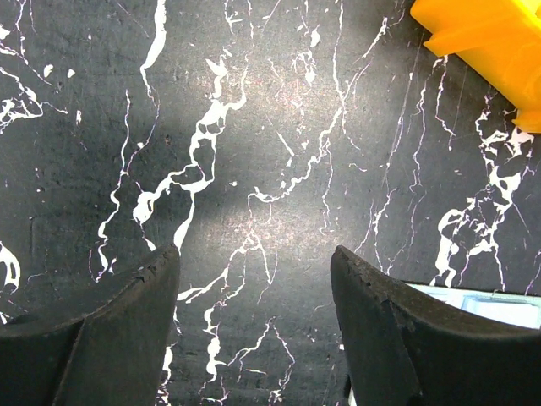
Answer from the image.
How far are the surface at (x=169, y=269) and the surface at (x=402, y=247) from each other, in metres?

0.193 metres.

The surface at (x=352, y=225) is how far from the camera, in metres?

0.257 metres.

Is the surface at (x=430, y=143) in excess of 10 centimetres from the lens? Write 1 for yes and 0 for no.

1

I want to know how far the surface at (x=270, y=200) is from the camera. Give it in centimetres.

24.1 centimetres.

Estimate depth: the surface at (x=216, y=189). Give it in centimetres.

23.2 centimetres.

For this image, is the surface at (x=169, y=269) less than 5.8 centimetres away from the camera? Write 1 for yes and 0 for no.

0

